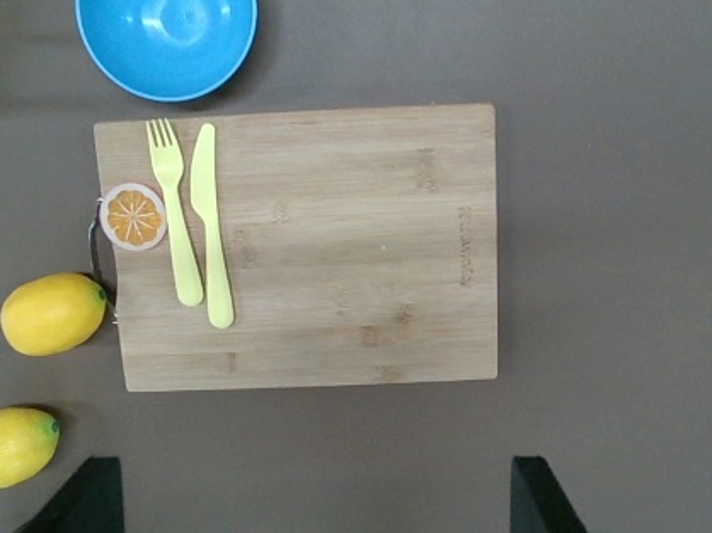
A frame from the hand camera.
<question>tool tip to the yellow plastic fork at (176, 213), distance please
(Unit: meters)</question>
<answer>0.415m</answer>
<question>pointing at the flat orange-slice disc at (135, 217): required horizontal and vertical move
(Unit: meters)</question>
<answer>0.178m left, 0.032m up</answer>
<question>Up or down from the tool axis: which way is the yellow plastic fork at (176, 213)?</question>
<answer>up</answer>
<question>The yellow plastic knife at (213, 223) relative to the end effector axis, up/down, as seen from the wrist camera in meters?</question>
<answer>0.026m up</answer>
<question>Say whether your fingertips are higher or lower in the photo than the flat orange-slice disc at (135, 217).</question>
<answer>lower</answer>
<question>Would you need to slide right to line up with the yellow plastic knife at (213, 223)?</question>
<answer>no</answer>
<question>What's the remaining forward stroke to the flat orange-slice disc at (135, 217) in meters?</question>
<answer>0.392m</answer>
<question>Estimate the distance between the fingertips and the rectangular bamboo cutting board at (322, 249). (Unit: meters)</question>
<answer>0.397m</answer>
